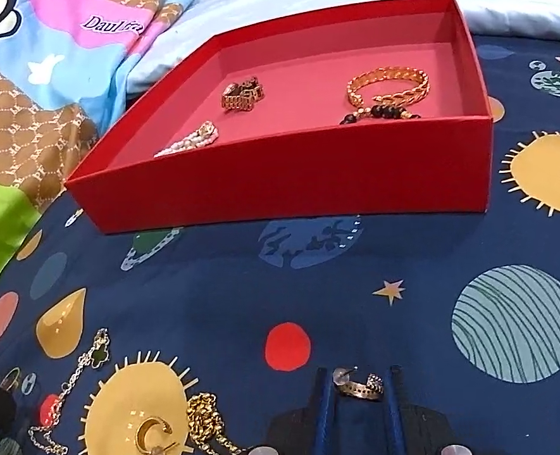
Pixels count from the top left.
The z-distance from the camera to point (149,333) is 18.1 cm.
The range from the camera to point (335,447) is 11.5 cm.
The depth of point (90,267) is 24.0 cm.
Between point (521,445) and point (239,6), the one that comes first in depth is point (521,445).
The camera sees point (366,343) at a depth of 13.7 cm.
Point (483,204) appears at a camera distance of 15.6 cm.
